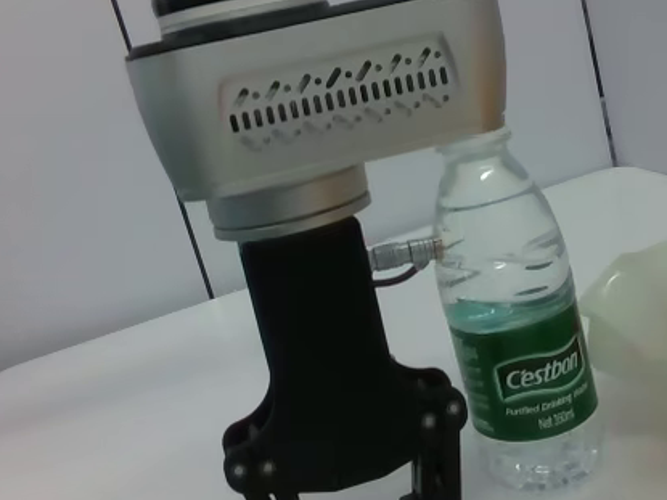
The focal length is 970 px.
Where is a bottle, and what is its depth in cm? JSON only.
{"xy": [507, 286], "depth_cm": 41.7}
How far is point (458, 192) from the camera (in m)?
0.422
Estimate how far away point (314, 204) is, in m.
0.316
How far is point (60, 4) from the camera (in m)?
0.785
